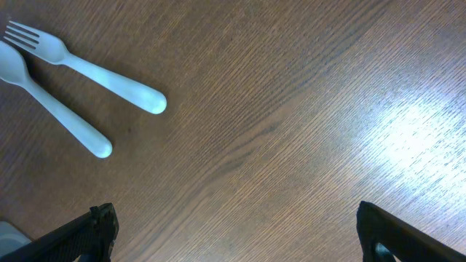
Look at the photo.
**To grab the fork at (47, 47), do I steer left or right?**
Left!

**What is the forward (approach-axis) distance from the jaw tips to the pale plastic spoon at (13, 69)?**
Close to 6.2 inches.

**How far to the side of the end effector does the pale plastic spoon at (13, 69) lie?**
About 8.4 inches to the left.

